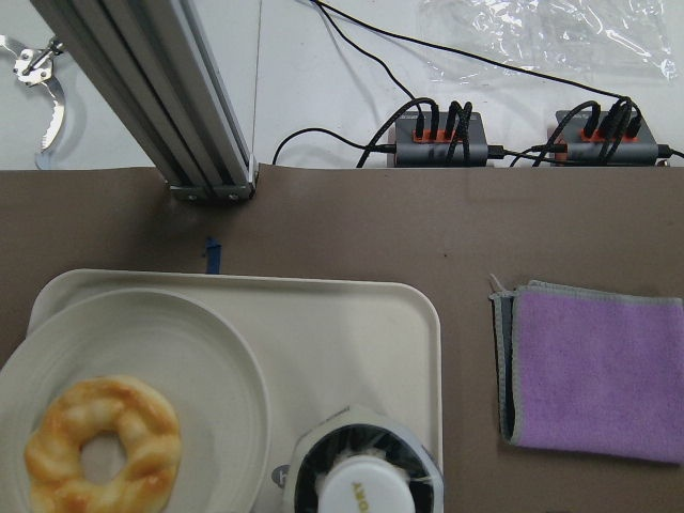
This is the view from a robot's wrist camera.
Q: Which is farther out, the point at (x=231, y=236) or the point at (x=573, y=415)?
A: the point at (x=231, y=236)
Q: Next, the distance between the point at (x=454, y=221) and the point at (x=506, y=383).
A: 13.2 cm
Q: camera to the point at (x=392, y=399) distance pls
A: 36.0 cm
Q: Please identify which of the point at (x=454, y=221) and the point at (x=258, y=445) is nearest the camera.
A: the point at (x=258, y=445)
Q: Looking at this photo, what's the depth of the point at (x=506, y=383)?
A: 36.1 cm
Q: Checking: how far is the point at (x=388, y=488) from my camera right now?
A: 16.5 cm
